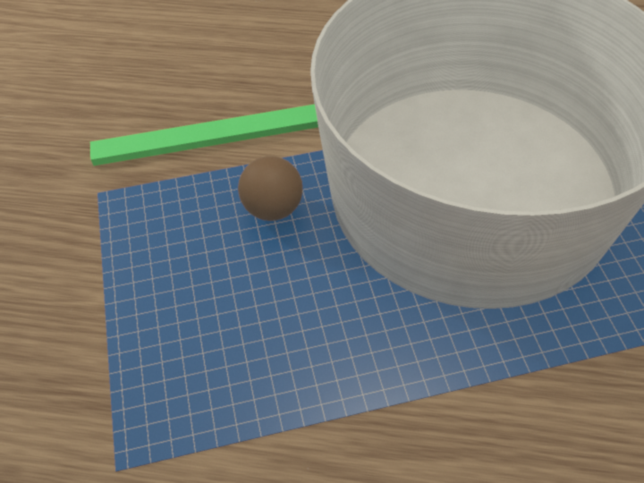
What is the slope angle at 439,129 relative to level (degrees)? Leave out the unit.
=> 0
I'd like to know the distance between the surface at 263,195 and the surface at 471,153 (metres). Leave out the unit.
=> 0.19
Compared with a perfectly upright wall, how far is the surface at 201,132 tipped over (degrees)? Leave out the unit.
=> 90
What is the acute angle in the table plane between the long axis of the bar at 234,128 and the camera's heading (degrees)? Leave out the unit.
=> 79
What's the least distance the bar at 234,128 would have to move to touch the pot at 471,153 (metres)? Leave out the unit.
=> 0.02
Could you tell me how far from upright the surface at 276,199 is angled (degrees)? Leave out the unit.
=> 27
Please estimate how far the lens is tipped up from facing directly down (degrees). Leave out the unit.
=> 36
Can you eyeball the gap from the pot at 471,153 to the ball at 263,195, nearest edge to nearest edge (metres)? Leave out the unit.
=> 0.02
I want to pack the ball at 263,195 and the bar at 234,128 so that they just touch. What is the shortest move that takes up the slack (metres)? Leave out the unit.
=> 0.06
